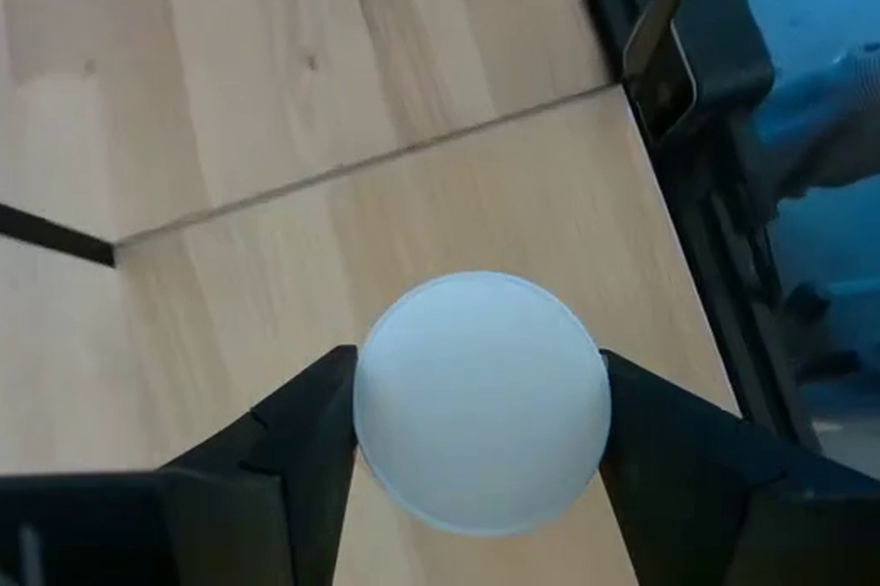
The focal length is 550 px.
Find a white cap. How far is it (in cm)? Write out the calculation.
Pixel: (482, 399)
Opposite edges: (483, 272), (483, 534)
Apparent size = 534 − 272 = 262 px
Real size ≈ 4.5 cm
Depth = focal length × real size / apparent size = 550 × 4.5 / 262 = 9.4 cm
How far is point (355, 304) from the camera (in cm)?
19.1
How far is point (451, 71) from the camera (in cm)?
24.9
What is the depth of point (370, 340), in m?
0.10
